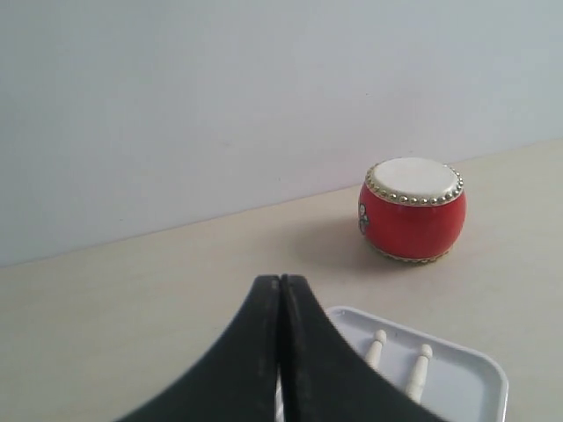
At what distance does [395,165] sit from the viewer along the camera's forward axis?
0.60 meters

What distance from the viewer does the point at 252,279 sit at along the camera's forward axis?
0.58 m

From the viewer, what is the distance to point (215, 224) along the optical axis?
69.7cm

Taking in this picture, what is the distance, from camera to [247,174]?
693 mm

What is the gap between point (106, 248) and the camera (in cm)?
66.2

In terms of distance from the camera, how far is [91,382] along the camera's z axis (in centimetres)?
45.5

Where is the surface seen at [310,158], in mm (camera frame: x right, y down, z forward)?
(52, -55, 718)

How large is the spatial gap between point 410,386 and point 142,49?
49.0 centimetres

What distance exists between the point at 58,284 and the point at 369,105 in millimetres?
531

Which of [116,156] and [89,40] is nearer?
[89,40]

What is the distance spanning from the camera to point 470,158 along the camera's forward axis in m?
0.84

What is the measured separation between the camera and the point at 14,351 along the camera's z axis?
0.50 m

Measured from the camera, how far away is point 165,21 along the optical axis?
543mm

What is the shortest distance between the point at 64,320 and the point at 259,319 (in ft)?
1.75

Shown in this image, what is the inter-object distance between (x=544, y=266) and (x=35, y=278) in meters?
0.68

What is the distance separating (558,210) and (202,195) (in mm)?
548

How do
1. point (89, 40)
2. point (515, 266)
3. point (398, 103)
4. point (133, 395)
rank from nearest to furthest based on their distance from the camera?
point (133, 395) < point (89, 40) < point (515, 266) < point (398, 103)

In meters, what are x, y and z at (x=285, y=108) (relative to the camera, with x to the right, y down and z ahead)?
(0.008, -0.126, 0.657)

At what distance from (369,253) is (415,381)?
8.37 inches

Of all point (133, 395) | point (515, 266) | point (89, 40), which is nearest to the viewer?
point (133, 395)

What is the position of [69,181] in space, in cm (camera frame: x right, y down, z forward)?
(-29.3, -1.4, 60.5)

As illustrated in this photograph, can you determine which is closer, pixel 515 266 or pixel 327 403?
pixel 327 403

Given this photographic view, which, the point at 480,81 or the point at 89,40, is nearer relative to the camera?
the point at 89,40
